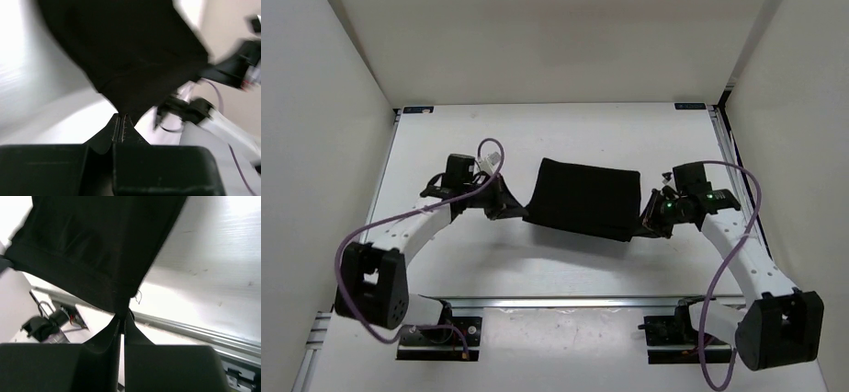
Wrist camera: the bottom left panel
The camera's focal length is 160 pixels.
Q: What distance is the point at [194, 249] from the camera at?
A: Around 20.1cm
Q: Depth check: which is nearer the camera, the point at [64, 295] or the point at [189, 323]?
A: The point at [189, 323]
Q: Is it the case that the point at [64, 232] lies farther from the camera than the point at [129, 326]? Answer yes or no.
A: Yes
